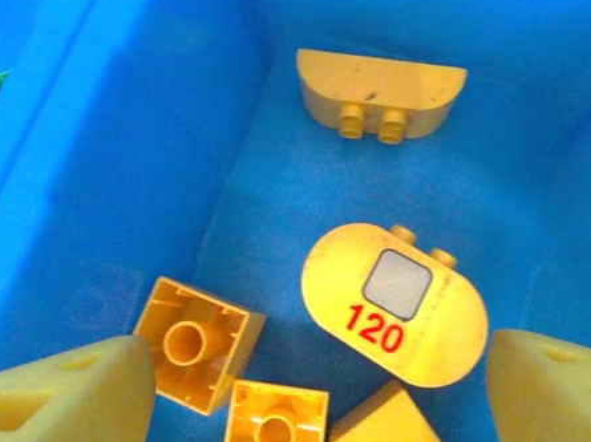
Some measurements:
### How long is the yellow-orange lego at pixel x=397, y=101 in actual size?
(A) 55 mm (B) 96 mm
A

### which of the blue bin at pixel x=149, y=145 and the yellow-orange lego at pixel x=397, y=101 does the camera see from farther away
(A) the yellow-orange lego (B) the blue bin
A

